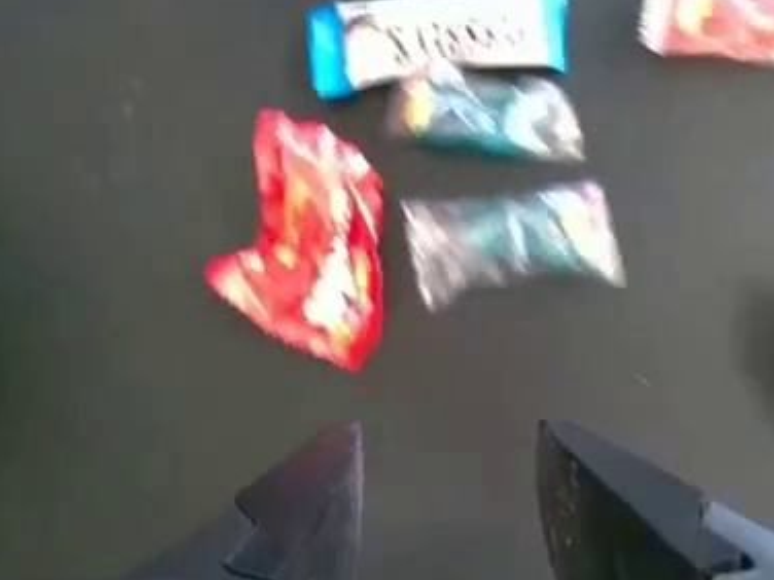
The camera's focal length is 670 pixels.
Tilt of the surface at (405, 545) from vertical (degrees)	90
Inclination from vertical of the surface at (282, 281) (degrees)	85
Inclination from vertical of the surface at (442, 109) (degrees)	80
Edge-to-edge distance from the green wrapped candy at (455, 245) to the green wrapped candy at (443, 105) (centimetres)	1.0
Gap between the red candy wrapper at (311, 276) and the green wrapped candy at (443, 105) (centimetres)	1.6
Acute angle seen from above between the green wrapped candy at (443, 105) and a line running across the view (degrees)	8
